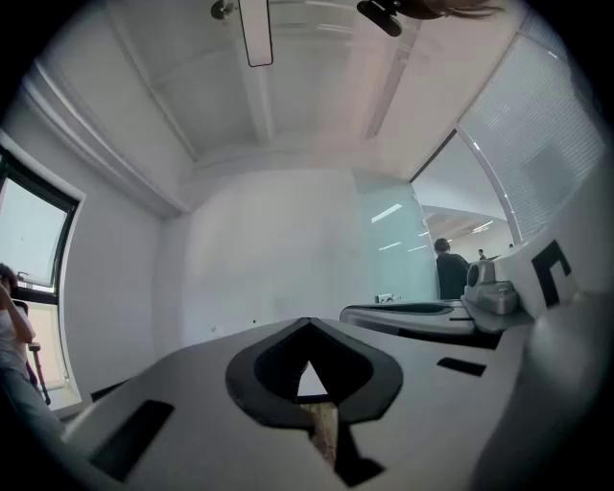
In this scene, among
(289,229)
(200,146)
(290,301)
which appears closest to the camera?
(290,301)

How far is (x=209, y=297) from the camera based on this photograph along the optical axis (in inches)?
47.63

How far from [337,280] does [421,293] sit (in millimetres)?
925

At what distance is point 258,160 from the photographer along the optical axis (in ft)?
5.77

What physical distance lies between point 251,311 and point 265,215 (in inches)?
37.05

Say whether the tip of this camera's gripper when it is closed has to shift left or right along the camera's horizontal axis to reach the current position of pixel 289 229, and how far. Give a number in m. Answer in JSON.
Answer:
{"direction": "left", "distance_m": 0.188}

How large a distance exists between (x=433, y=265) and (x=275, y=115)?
276.5 cm

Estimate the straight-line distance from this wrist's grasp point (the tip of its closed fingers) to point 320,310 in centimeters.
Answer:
123.7

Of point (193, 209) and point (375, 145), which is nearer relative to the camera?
point (193, 209)

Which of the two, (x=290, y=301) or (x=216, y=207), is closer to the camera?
(x=290, y=301)

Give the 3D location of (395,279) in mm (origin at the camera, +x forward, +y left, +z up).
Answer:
(1247, -844, -329)

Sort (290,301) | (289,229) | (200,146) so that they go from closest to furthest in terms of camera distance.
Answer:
1. (290,301)
2. (289,229)
3. (200,146)

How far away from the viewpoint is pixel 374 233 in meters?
1.33

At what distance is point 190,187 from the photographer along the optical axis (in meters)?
1.52

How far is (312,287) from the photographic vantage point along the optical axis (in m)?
1.27

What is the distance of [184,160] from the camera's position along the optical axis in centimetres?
157.4

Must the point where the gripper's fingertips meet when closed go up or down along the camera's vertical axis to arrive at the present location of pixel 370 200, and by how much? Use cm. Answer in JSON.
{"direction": "up", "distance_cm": 50.4}

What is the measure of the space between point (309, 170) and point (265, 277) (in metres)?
1.30

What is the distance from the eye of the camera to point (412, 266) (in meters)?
1.29

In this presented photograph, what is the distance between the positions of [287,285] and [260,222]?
68.3cm

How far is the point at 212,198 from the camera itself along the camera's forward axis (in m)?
1.48

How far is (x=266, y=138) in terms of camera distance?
5.807ft

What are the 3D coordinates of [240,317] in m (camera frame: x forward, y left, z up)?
(1.180, 0.617, -0.668)

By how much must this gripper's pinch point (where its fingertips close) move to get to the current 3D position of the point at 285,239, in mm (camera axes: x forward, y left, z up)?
(1269, 221, 112)

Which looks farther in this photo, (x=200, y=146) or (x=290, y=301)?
(x=200, y=146)

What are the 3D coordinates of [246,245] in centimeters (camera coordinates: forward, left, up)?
(135.4, 60.2, 0.3)

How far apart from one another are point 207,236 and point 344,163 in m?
1.92
